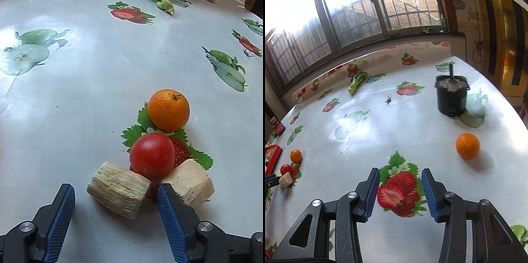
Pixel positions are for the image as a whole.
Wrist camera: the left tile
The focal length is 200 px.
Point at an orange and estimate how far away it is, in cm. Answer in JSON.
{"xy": [168, 109], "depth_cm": 14.8}
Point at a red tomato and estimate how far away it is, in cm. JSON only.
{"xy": [151, 155], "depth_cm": 12.5}
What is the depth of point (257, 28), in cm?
40.8
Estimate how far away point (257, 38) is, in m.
0.37
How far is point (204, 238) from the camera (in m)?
0.07
